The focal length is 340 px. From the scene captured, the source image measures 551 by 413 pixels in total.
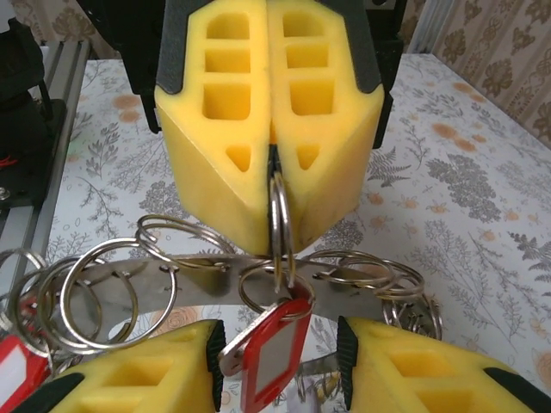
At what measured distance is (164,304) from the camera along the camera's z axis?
13.4cm

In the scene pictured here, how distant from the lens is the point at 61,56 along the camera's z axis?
1.891ft

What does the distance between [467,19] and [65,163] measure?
792 mm

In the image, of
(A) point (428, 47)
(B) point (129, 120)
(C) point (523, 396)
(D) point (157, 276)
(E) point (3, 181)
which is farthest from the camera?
(A) point (428, 47)

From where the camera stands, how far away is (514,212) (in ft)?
1.391

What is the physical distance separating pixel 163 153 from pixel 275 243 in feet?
1.317

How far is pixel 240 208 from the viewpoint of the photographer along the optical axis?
0.066 m

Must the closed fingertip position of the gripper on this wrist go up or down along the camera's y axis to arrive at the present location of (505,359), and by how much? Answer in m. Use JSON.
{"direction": "down", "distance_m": 0.100}

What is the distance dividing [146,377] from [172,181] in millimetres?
348

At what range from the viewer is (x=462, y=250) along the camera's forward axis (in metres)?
0.372

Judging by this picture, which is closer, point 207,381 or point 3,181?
point 207,381

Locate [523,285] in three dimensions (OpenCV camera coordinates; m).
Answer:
(0.258, 0.083, 0.349)

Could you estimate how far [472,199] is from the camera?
0.432 metres

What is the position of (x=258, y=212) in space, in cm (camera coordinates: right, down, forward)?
(-0.4, 0.1, 6.4)

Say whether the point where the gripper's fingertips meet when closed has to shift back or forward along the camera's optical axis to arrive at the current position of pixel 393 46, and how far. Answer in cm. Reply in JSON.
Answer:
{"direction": "forward", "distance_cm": 3.1}

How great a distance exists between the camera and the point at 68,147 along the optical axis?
422 mm

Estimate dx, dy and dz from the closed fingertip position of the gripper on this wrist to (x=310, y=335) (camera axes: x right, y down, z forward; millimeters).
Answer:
(27, 76, 197)

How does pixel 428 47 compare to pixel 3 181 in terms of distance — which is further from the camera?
pixel 428 47

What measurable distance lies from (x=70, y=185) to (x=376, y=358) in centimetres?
40.7

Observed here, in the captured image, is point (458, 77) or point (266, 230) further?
point (458, 77)

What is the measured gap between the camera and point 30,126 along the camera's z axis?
37.7 cm

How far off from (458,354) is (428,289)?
0.294m

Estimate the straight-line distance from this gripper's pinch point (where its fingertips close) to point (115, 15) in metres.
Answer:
0.111

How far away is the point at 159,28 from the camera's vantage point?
11.1 centimetres

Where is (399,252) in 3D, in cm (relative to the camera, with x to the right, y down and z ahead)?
(13.1, 5.0, 36.2)

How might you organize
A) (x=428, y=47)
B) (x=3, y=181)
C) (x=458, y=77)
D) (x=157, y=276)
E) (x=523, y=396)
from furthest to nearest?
(x=428, y=47) → (x=458, y=77) → (x=3, y=181) → (x=157, y=276) → (x=523, y=396)

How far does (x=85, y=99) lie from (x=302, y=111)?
20.74 inches
